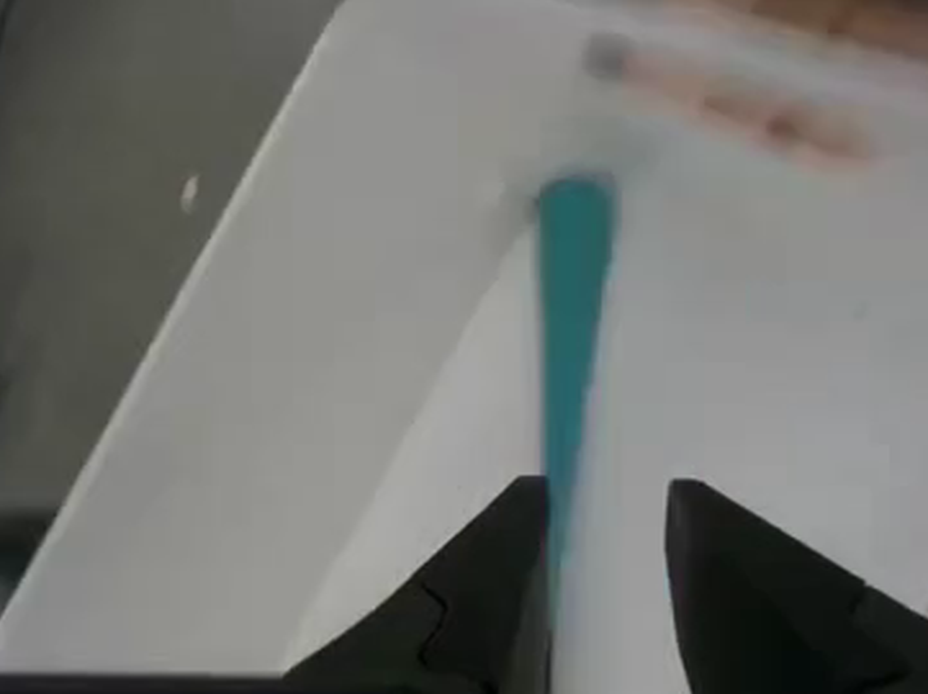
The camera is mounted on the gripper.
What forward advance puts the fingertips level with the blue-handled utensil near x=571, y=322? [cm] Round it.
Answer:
Something like 10 centimeters.
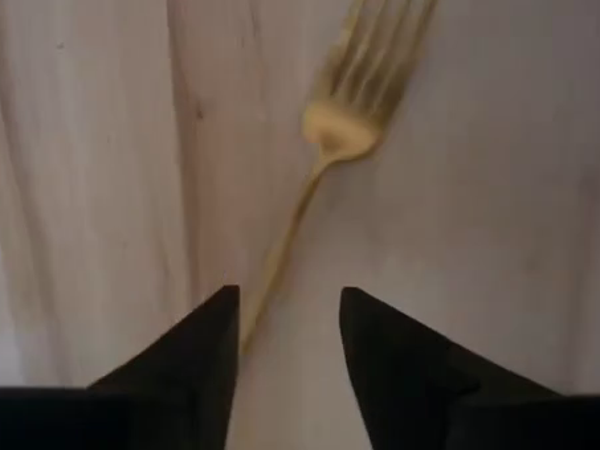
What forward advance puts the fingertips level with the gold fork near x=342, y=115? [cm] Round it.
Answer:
Something like 5 centimeters.
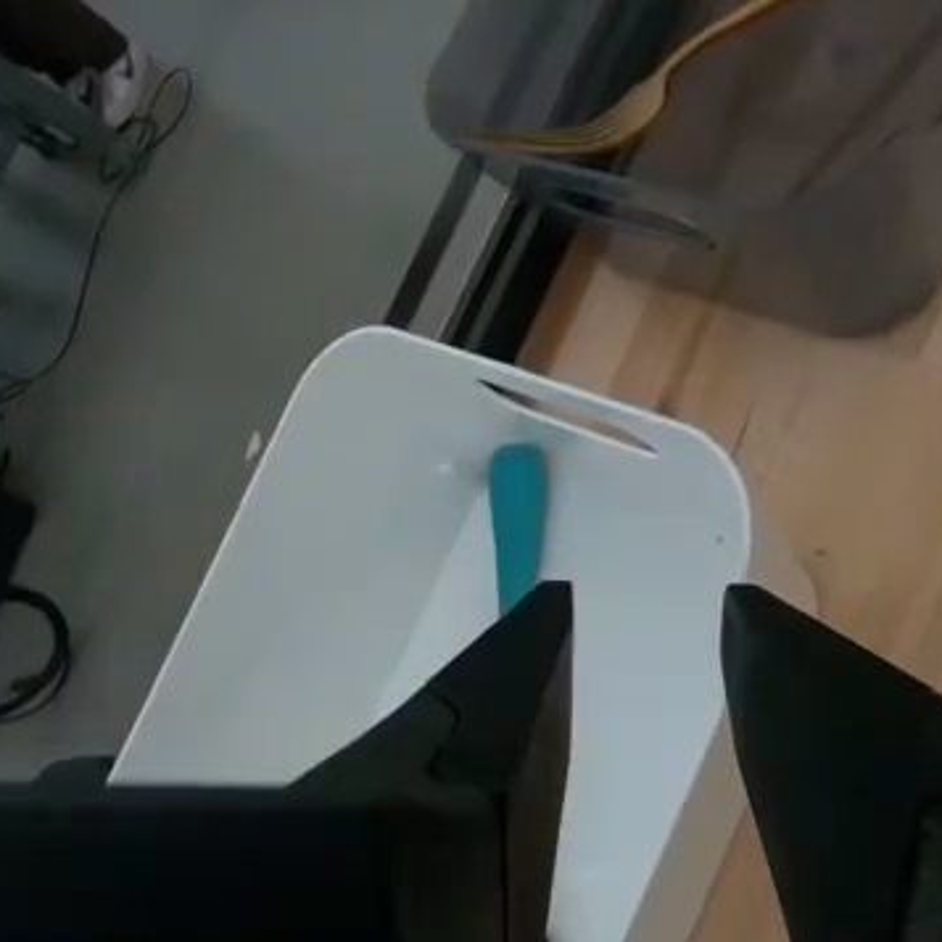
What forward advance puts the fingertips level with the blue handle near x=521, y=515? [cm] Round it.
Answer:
Something like 15 centimeters.
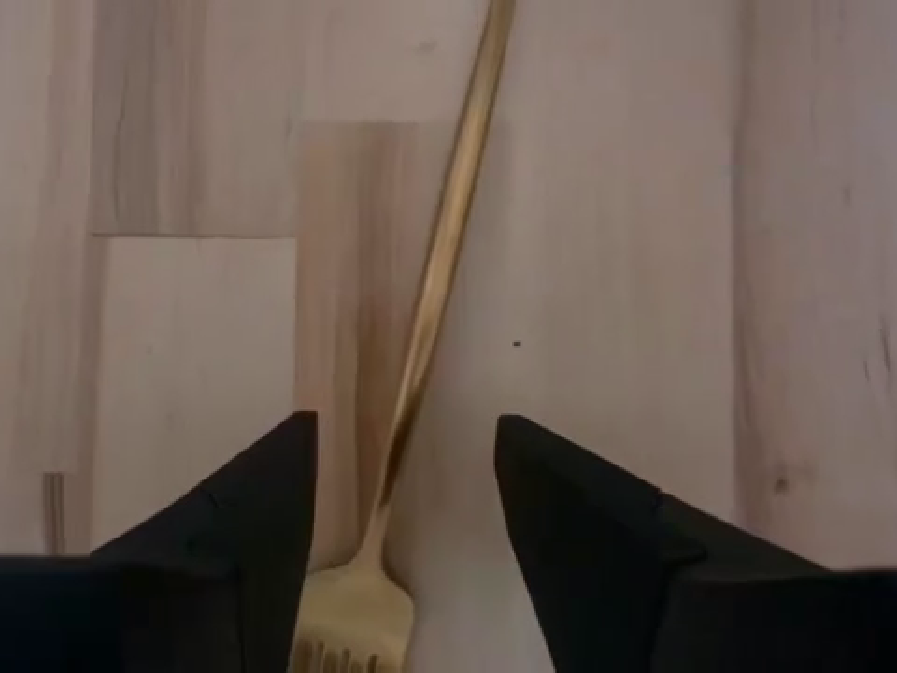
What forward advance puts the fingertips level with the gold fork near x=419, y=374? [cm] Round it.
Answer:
Something like 2 centimeters.
